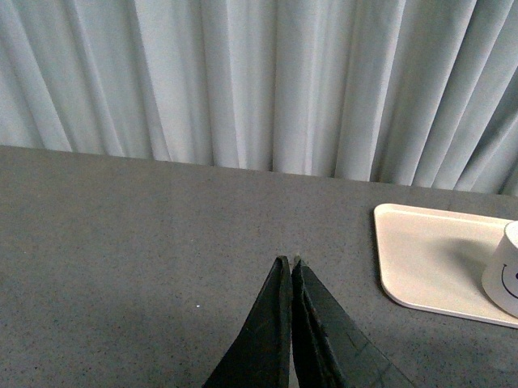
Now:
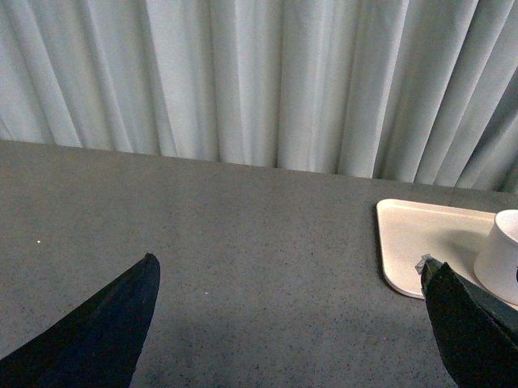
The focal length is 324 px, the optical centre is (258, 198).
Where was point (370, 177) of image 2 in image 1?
[367, 180]
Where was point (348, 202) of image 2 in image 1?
[345, 206]
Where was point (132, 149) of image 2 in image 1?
[123, 153]
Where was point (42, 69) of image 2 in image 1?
[28, 71]
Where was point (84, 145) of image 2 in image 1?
[75, 149]
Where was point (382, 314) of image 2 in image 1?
[380, 326]
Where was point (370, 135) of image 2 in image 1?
[367, 137]
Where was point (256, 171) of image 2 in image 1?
[251, 175]
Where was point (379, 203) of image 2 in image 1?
[376, 208]
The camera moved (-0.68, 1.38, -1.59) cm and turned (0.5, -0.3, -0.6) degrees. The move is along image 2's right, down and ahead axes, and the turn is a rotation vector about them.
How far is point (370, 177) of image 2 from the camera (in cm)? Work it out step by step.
In image 1: (367, 180)
Lens distortion: small
Corrected for the turn = (367, 180) rotated by (-0.5, 0.3, 0.6) degrees = (369, 184)
Parallax in y = 184 - 177 = 7 px, too small to triangulate
Depth by eye ≈ 69.1 cm
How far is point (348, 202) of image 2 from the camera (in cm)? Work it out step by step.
In image 1: (345, 206)
Lens distortion: small
Corrected for the turn = (345, 206) rotated by (-0.5, 0.3, 0.6) degrees = (347, 210)
Parallax in y = 210 - 202 = 8 px, too small to triangulate
Depth by eye ≈ 59.9 cm
